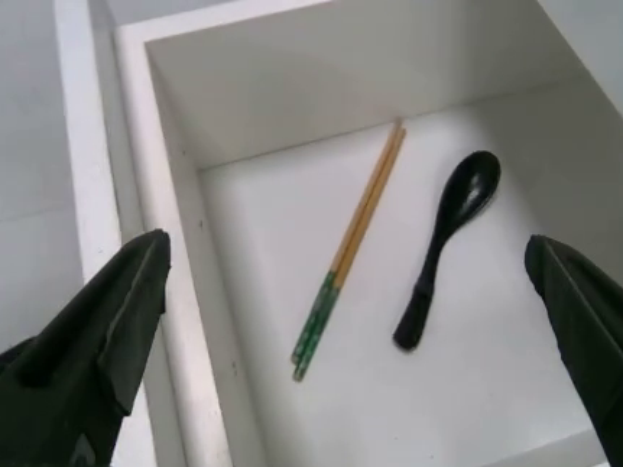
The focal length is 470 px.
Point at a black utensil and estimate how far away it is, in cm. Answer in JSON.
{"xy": [470, 187], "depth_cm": 37.7}
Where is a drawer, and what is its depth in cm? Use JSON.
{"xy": [236, 99], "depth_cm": 35.6}
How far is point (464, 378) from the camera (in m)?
0.332
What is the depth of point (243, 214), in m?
0.399
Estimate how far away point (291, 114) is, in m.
0.386
